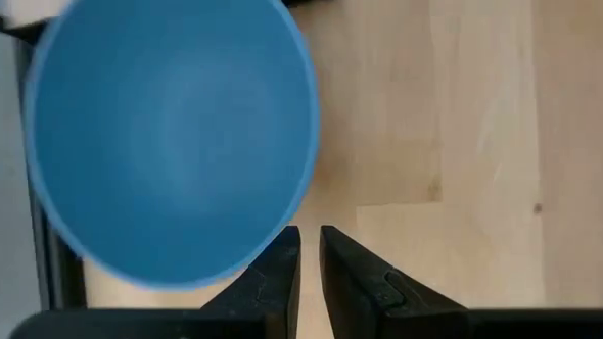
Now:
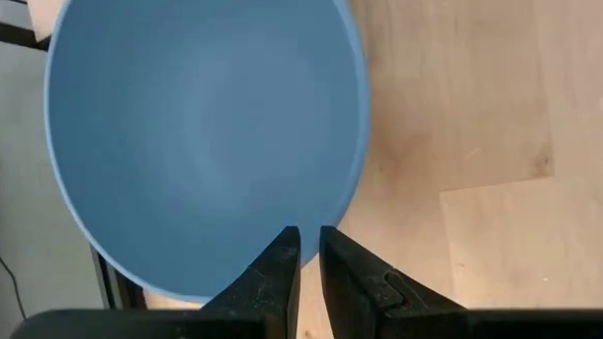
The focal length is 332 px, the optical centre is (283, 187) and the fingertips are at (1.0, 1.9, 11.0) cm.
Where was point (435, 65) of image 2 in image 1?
[361, 104]
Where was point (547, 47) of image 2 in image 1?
[443, 100]
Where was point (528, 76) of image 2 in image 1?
[428, 120]
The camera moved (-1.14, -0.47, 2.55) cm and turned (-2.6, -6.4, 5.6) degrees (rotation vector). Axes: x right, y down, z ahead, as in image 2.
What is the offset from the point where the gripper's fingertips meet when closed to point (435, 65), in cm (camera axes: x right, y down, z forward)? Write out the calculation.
In image 1: (361, 104)
Lens distortion: small
Corrected for the turn = (361, 104) rotated by (2.6, 6.4, -5.6) degrees = (393, 75)
Disparity in x = 393 − 435 = -42 px
Pixels from centre = 393 − 283 = 110 px
Depth = (focal length × move right − pixels from centre × move ahead) ÷ disparity = (332 × (-1.14) − 110 × 2.55) ÷ (-42) = (-378.48 − 280.5) ÷ (-42) = -658.98 ÷ (-42) = 15.7 cm
Right of the camera = (x − centre x) × depth ÷ focal length = (435 − 283) × 15.7 ÷ 332 = 7.2 cm
Down from the camera = (y − centre y) × depth ÷ focal length = (65 − 187) × 15.7 ÷ 332 = -5.8 cm
Offset = (right, down, depth) − fingertips = (7.2, -5.8, 15.7) − (1.0, 1.9, 11.0) = (6.2, -7.7, 4.7) cm
Between the fingers? no
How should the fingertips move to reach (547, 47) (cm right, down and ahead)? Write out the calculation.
In image 1: (443, 100)
Lens distortion: small
Corrected for the turn = (443, 100) rotated by (2.6, 6.4, -5.6) degrees = (483, 59)
Disparity in x = 483 − 547 = -64 px
Pixels from centre = 483 − 283 = 200 px
Depth = (focal length × move right − pixels from centre × move ahead) ÷ disparity = (332 × (-1.14) − 200 × 2.55) ÷ (-64) = (-378.48 − 510) ÷ (-64) = -888.48 ÷ (-64) = 13.9 cm
Right of the camera ≈ 11.2 cm
Down from the camera ≈ -6.0 cm
Offset = (right, down, depth) − fingertips = (11.2, -6.0, 13.9) − (1.0, 1.9, 11.0) = (10.2, -7.9, 2.9) cm
Between the fingers? no
